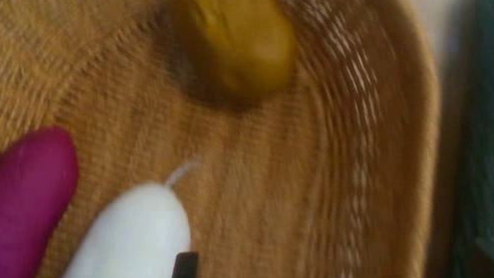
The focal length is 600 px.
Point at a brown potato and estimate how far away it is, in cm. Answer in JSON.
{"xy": [234, 23], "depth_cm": 33.5}
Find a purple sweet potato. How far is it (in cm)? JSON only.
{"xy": [11, 223], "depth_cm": 30.6}
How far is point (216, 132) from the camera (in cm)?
36.3
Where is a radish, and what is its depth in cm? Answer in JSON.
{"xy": [116, 263], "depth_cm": 28.8}
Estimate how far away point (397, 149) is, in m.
0.319
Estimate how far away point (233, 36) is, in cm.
33.5
